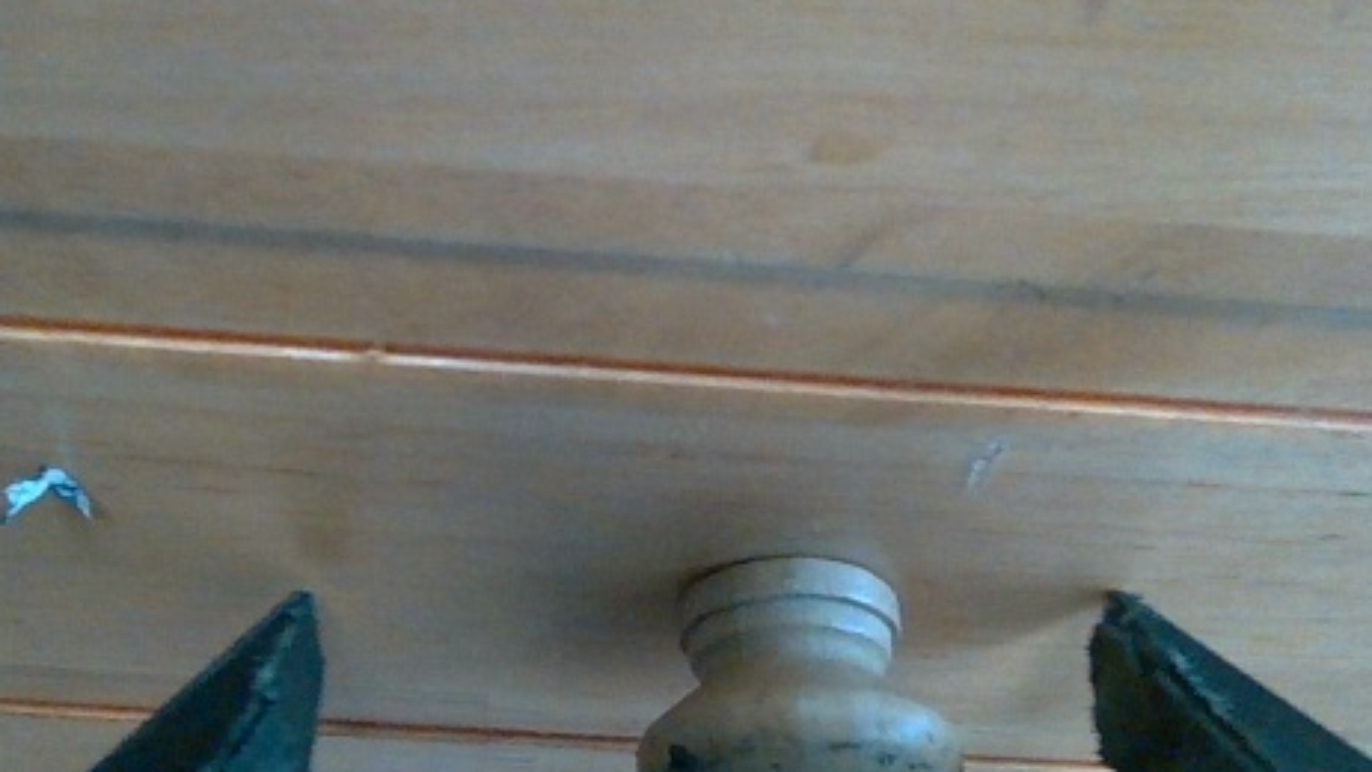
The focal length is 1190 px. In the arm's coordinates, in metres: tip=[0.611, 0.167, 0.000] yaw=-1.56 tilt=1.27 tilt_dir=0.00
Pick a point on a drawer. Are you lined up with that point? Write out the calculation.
Drawer: at (414, 524)
Going straight down, the gripper lands at: (683, 619)
Gap right in the picture ~ -0.022 m
Gap up in the picture ~ 0.000 m
Picture right, in the arm's axes = (cos(yaw), sin(yaw)) = (cos(-1.56), sin(-1.56)) = (0.011, -1.000)
Picture up, in the arm's axes = (-sin(yaw), cos(yaw)) = (1.000, 0.011)
Move = gap right * picture right + gap up * picture up = -0.022 * (0.011, -1.000) + 0.000 * (1.000, 0.011) = (0.000, 0.022) m
Goal = tip + move = (0.611, 0.167) + (0.000, 0.022) = (0.611, 0.189) m
Length of the move = sqrt(0.000**2 + 0.022**2) = 0.022 m
Lined up (within 0.02 m)? 0.022 >= 0.02, so no
